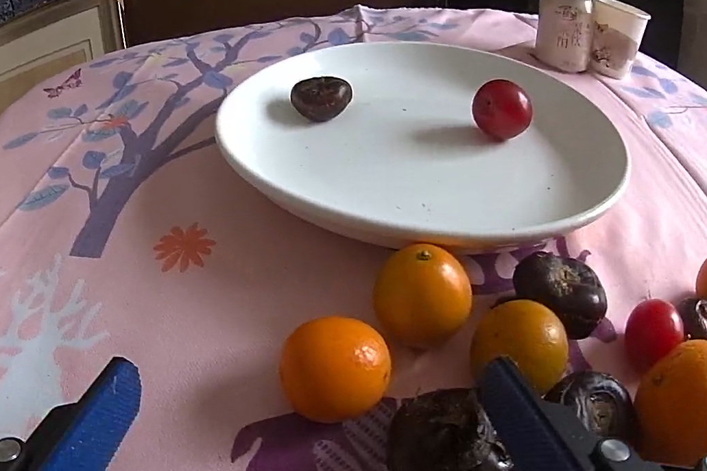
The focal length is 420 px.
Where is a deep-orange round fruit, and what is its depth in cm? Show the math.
Position in the image: (337, 364)
Opposite edges: (279, 369), (391, 369)
Size in pixels = 391 - 279 = 112 px
Physical size ≈ 3.6 cm
Depth = focal length * physical size / size in pixels = 420 * 3.6 / 112 = 13.5 cm
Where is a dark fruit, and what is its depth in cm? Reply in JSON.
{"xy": [561, 284], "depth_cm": 14.6}
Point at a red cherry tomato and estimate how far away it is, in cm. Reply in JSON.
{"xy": [500, 104], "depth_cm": 23.9}
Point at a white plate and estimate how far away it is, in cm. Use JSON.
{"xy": [405, 169], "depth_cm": 23.8}
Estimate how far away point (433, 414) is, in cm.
11.3
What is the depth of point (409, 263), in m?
0.142
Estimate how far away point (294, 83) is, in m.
0.305
